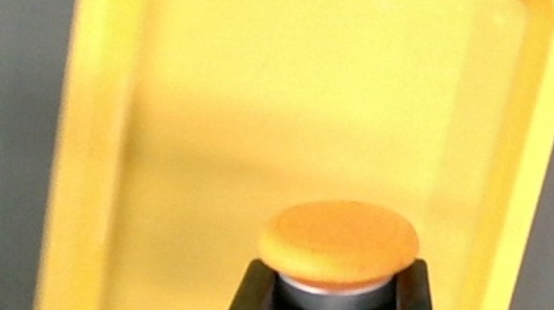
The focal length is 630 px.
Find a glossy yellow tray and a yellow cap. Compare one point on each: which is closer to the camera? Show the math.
Glossy yellow tray: pixel (275, 52), depth ≈ 36.1 cm
Yellow cap: pixel (330, 244), depth ≈ 14.2 cm
Comparison: 14.2 < 36.1
Closer: yellow cap
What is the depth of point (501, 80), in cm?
35.8
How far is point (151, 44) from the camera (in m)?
0.362
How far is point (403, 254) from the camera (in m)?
0.144
